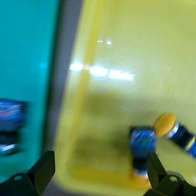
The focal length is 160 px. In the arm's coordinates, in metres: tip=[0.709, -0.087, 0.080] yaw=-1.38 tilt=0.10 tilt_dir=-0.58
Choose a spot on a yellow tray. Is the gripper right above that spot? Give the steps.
Yellow tray: at (144, 53)
Where the gripper would land: (101, 135)
Gap right in the image ≈ 0.067 m
Gap up in the image ≈ 0.124 m
Image right, in the arm's axes = (cos(yaw), sin(yaw)) = (cos(-1.38), sin(-1.38)) = (0.190, -0.982)
Image up, in the arm's axes = (-sin(yaw), cos(yaw)) = (0.982, 0.190)
Move = gap right * image right + gap up * image up = 0.067 * (0.190, -0.982) + 0.124 * (0.982, 0.190) = (0.134, -0.042) m
Goal = tip + move = (0.709, -0.087) + (0.134, -0.042) = (0.843, -0.129) m
Length of the move = sqrt(0.134^2 + (-0.042)^2) = 0.140 m
Lined up (within 0.02 m)? 0.140 >= 0.02, so no
